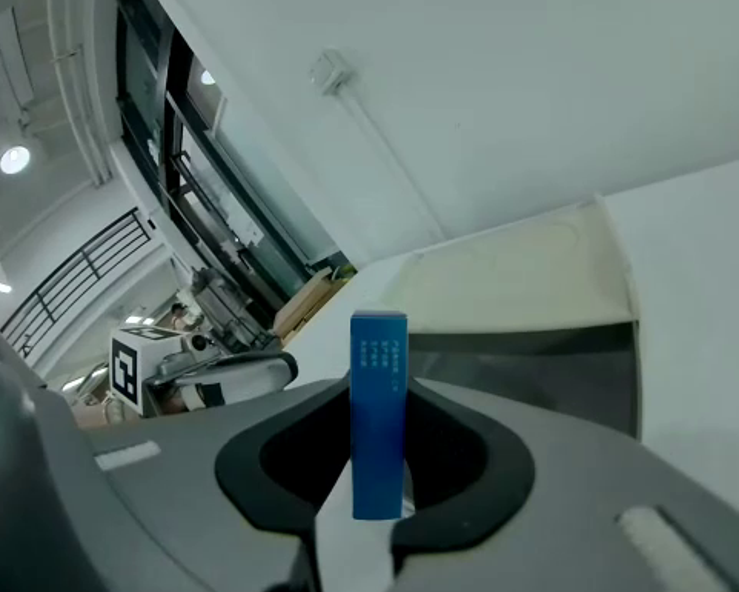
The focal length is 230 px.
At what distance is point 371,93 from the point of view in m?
0.41

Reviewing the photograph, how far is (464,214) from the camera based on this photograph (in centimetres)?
50.7

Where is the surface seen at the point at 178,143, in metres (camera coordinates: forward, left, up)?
(1.566, 1.835, 1.371)

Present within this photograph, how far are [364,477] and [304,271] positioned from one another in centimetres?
172.3

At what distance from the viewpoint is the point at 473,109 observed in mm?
338

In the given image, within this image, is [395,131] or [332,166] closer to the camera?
[395,131]

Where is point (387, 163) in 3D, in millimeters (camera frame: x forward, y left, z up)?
(517, -44, 326)

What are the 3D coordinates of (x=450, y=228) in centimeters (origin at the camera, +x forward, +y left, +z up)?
(55.1, -20.7, 16.9)

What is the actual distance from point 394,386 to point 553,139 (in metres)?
0.51

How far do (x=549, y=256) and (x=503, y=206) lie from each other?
0.36 metres

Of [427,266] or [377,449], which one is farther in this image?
[427,266]

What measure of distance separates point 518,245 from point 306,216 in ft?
4.51

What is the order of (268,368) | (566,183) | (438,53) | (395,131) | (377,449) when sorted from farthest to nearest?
(395,131), (566,183), (438,53), (268,368), (377,449)

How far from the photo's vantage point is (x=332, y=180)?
0.64 metres

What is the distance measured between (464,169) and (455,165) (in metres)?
0.02

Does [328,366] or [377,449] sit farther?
[328,366]

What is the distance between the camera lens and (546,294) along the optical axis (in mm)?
143

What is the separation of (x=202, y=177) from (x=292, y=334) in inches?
81.08

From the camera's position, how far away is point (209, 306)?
2637 millimetres

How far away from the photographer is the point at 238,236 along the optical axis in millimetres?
2059

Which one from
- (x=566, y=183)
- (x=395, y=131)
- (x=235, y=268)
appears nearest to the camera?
(x=566, y=183)

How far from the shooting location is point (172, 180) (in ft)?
7.24

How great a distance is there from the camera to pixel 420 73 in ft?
1.09
